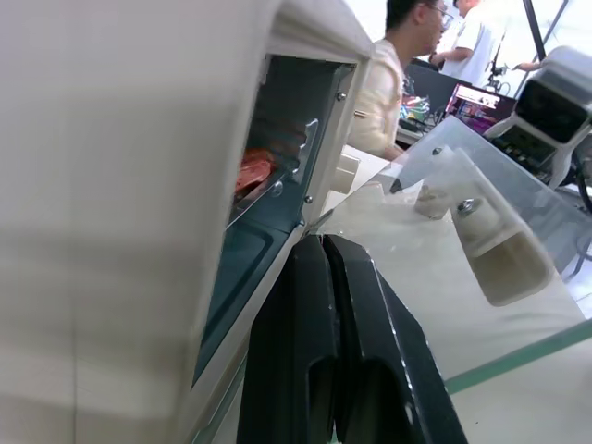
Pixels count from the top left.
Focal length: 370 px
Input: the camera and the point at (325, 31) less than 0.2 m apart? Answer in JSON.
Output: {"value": true}
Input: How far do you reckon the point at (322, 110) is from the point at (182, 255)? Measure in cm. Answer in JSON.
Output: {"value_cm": 22.4}
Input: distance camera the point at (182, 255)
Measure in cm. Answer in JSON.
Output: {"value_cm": 7.2}
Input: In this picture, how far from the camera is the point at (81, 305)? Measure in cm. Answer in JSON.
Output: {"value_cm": 7.9}
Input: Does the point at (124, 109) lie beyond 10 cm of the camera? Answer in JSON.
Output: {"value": false}
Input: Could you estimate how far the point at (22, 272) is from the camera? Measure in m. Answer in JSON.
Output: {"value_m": 0.074}
